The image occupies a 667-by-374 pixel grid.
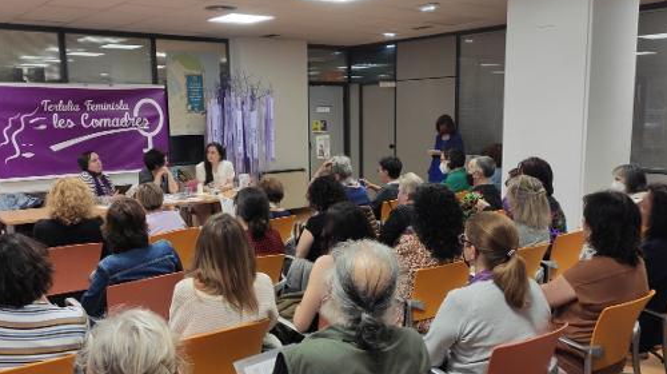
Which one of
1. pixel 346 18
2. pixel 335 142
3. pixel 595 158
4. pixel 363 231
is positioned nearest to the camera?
pixel 363 231

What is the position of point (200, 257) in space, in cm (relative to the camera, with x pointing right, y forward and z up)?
(-55, 239, -29)

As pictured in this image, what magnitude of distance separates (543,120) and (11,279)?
193 inches

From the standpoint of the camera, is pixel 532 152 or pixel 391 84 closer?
pixel 532 152

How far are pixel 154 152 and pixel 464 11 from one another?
4072 millimetres

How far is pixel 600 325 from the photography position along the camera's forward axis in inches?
89.8

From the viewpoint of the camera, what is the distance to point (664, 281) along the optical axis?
2.84m

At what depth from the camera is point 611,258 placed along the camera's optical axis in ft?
8.30

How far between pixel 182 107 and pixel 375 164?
372 cm

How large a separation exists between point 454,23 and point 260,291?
21.3 ft

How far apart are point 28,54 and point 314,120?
4741 millimetres

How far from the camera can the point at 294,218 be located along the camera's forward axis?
4.74 m

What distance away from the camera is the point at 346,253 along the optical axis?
63.3 inches

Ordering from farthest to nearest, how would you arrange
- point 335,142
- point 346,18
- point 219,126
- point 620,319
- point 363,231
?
1. point 335,142
2. point 219,126
3. point 346,18
4. point 363,231
5. point 620,319

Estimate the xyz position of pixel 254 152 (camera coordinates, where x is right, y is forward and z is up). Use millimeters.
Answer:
(-1195, 8676, 510)

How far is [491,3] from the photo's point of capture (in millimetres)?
6602

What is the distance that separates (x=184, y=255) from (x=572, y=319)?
2.69m

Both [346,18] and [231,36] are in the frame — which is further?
[231,36]

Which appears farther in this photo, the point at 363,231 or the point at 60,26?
the point at 60,26

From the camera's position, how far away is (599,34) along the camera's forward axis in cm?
532

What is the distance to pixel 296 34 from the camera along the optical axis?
8.75 meters

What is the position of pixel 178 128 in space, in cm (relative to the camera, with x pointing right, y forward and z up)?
(-236, 874, 88)

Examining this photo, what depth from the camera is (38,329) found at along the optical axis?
2026mm
